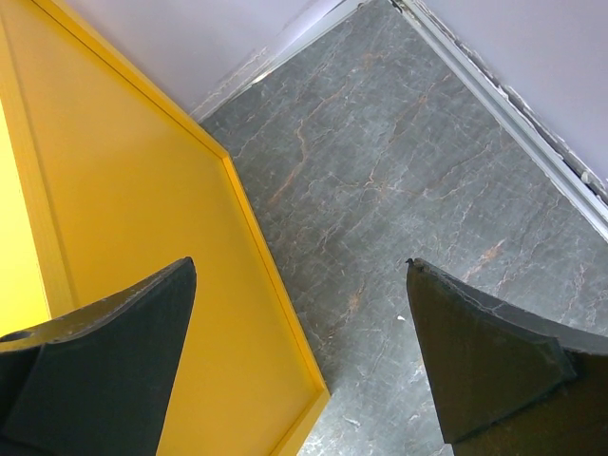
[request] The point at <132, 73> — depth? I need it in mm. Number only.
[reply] 311
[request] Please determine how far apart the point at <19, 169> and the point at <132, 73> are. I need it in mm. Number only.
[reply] 194
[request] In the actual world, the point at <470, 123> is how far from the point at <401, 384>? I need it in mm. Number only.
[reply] 321
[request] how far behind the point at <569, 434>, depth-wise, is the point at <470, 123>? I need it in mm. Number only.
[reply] 391
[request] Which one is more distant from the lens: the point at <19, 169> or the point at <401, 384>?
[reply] point at <401, 384>
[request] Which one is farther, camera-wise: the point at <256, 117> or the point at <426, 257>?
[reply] point at <256, 117>
